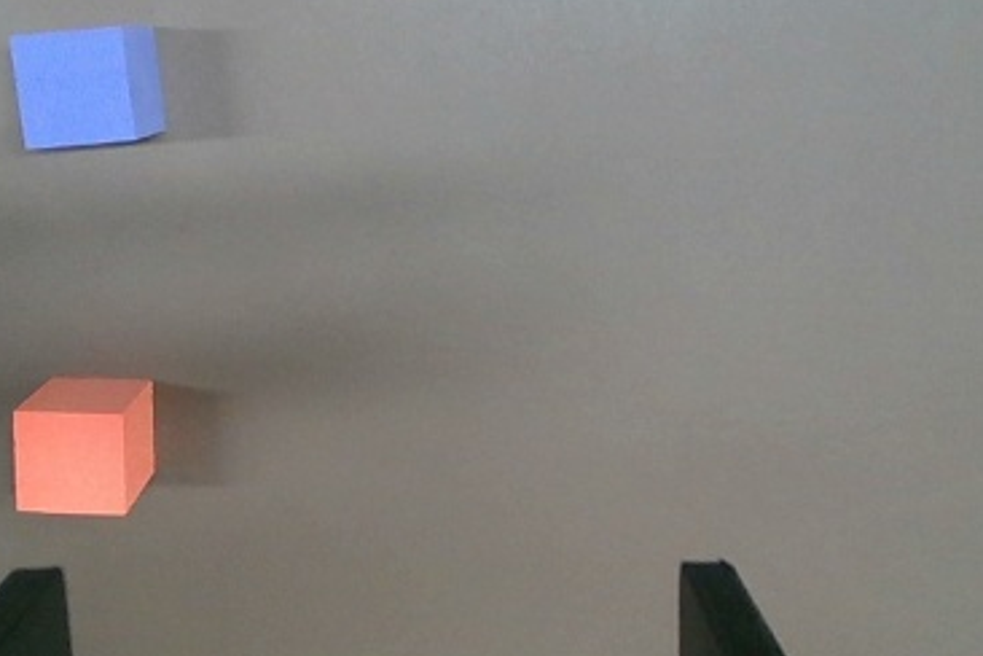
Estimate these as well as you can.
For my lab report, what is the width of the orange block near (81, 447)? The orange block near (81, 447): about 8.0 cm.
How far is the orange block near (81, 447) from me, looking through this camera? 57.4 cm or so.
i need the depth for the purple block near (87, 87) Roughly 53.6 cm.
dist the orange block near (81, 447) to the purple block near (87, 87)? About 19.9 cm apart.
